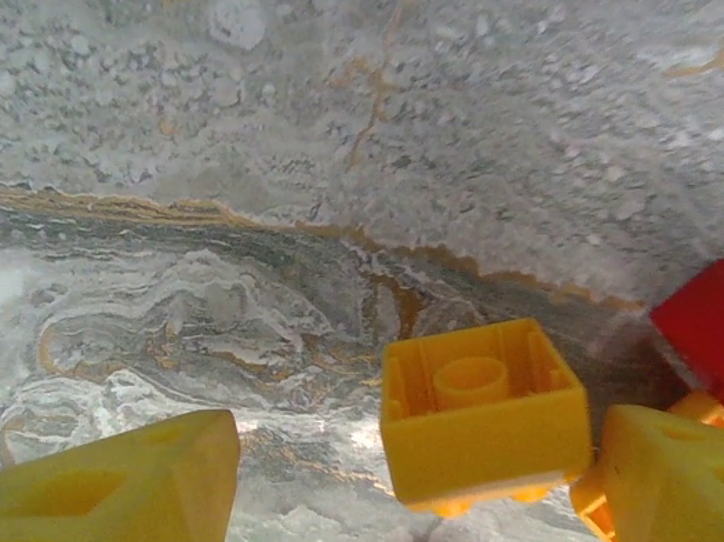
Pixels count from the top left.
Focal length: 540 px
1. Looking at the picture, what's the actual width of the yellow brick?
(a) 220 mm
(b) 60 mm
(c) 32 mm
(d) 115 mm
c
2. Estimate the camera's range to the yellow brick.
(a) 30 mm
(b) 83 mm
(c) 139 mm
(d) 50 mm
b
